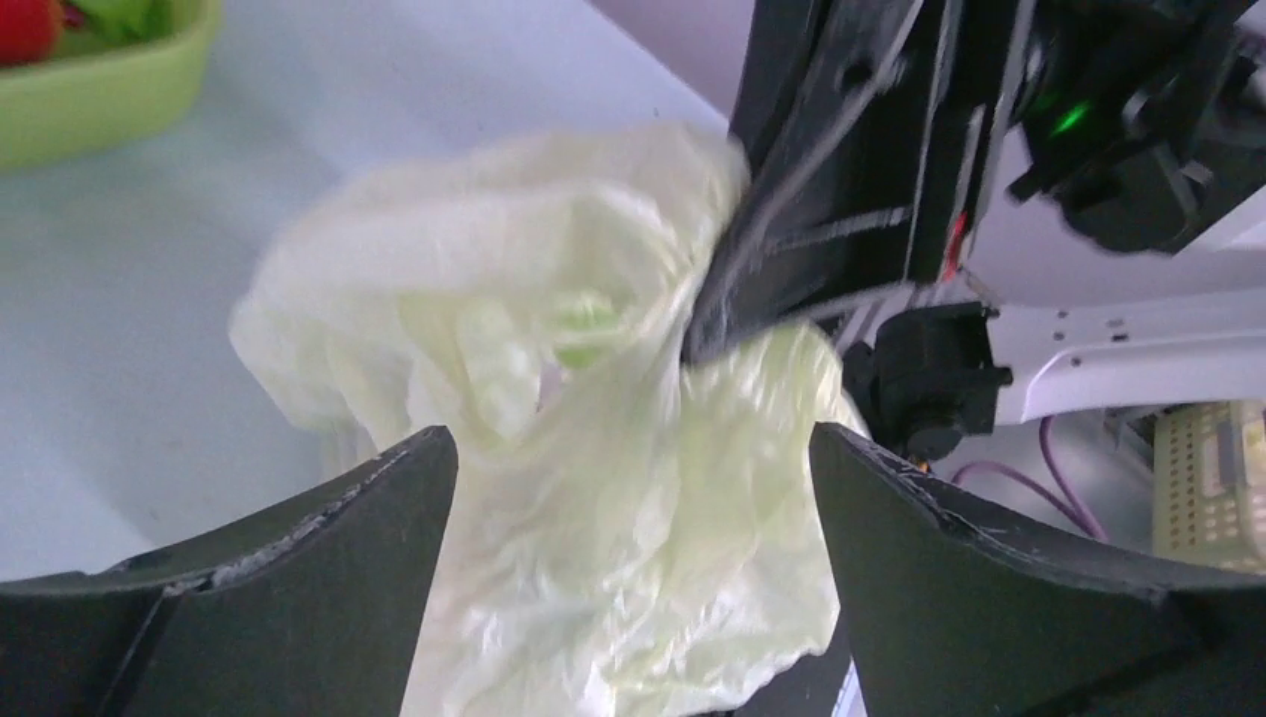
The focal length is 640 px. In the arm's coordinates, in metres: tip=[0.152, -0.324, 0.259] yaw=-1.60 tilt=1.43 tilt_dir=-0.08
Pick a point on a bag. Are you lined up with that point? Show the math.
Bag: pixel (490, 277)
Spot straight below the gripper: (606, 466)
Error right in the image ≈ -0.035 m
Error up in the image ≈ 0.047 m
Image right, in the arm's axes = (cos(yaw), sin(yaw)) = (cos(-1.60), sin(-1.60)) = (-0.029, -1.000)
Image up, in the arm's axes = (-sin(yaw), cos(yaw)) = (1.000, -0.029)
Move = error right × image right + error up × image up = -0.035 × (-0.029, -1.000) + 0.047 × (1.000, -0.029) = (0.048, 0.034) m
Goal = tip + move = (0.152, -0.324) + (0.048, 0.034) = (0.200, -0.290) m
Distance to move = √(0.048² + 0.034²) = 0.059 m
Lined up (within 0.02 m)? 0.059 ≥ 0.02, so no
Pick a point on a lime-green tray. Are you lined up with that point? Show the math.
Lime-green tray: pixel (99, 97)
Spot straight below the gripper: (606, 466)
Error right in the image ≈ -0.239 m
Error up in the image ≈ 0.242 m
Image right, in the arm's axes = (cos(yaw), sin(yaw)) = (cos(-1.60), sin(-1.60)) = (-0.029, -1.000)
Image up, in the arm's axes = (-sin(yaw), cos(yaw)) = (1.000, -0.029)
Move = error right × image right + error up × image up = -0.239 × (-0.029, -1.000) + 0.242 × (1.000, -0.029) = (0.249, 0.232) m
Goal = tip + move = (0.152, -0.324) + (0.249, 0.232) = (0.401, -0.092) m
Distance to move = √(0.249² + 0.232²) = 0.340 m
Lined up (within 0.02 m)? 0.340 ≥ 0.02, so no
